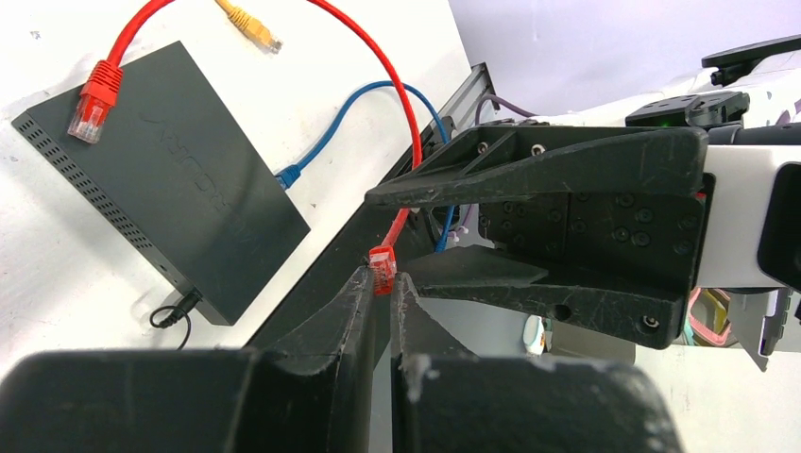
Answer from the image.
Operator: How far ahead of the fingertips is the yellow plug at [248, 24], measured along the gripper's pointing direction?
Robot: 24 centimeters
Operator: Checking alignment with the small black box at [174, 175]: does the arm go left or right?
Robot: Left
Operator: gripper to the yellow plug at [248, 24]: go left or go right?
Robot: Left
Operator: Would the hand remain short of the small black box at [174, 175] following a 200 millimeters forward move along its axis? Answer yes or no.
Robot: No
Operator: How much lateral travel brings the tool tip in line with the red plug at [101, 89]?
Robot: Left 15 centimeters
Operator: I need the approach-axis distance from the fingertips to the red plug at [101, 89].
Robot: 11 centimeters
